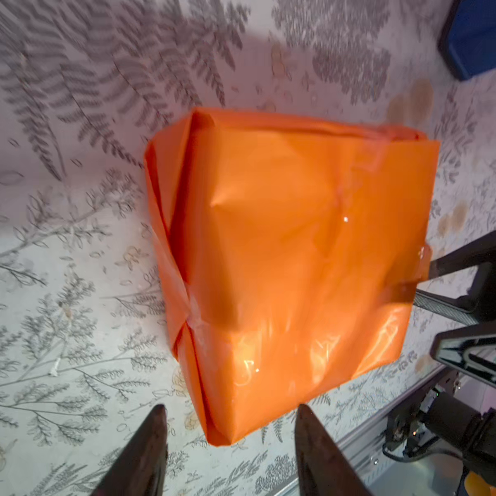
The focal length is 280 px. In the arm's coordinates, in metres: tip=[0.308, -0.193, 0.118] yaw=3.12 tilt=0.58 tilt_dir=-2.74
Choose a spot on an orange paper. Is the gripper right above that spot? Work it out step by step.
Orange paper: at (289, 203)
Going straight down, the gripper lands at: (154, 307)
Offset right in the image ≈ 0.036 m
Offset up in the image ≈ 0.064 m
Image right, in the arm's axes = (cos(yaw), sin(yaw)) = (cos(3.12), sin(3.12)) = (-1.000, 0.022)
Image up, in the arm's axes = (-sin(yaw), cos(yaw)) = (-0.022, -1.000)
Move = offset right × image right + offset up × image up = 0.036 × (-1.000, 0.022) + 0.064 × (-0.022, -1.000) = (-0.037, -0.063) m
Goal = tip + move = (0.308, -0.193) + (-0.037, -0.063) = (0.271, -0.256) m
Length of the move = √((-0.037)² + (-0.063)²) = 0.073 m
Lined up (within 0.02 m)? 0.073 ≥ 0.02, so no
